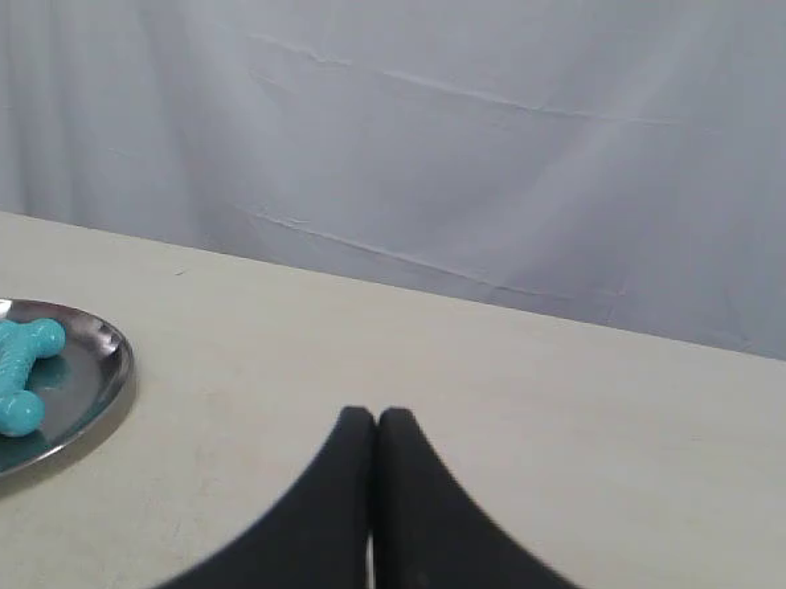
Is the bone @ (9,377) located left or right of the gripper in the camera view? left
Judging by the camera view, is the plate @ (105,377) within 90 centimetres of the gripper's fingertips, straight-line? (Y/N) Y
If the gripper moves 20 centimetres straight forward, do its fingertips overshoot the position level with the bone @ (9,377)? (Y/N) N
